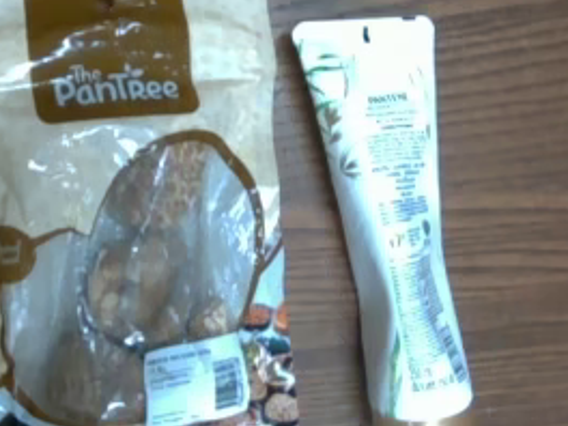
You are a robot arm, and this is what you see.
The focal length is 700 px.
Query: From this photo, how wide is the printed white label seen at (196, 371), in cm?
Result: I'd say 4.5 centimetres.
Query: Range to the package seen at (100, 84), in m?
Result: Approximately 0.296 metres.
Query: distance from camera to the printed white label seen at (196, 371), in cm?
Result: It's 31.5 centimetres away.
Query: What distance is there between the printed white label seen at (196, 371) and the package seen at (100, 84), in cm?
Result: Roughly 13.3 centimetres.
